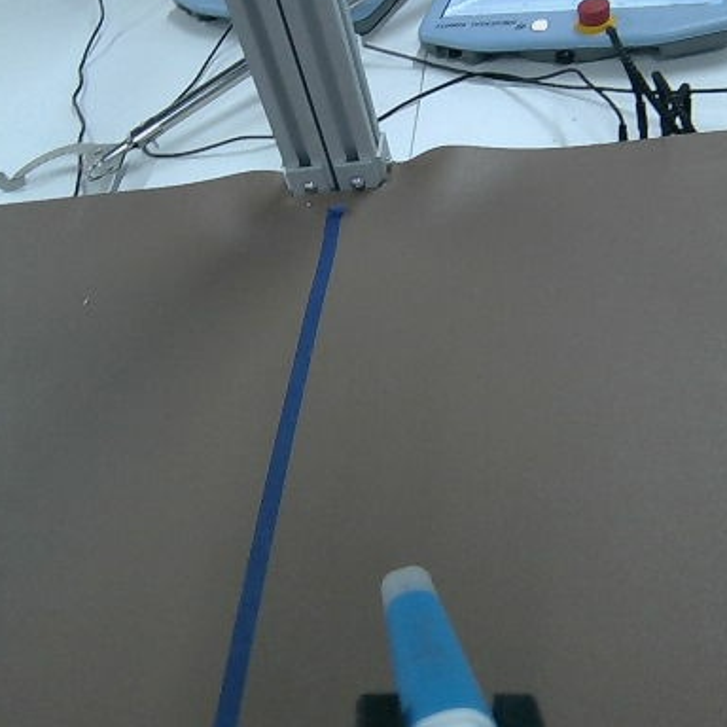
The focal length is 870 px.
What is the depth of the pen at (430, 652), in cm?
18.1
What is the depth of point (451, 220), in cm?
54.4
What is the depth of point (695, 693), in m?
0.330
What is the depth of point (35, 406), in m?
0.516
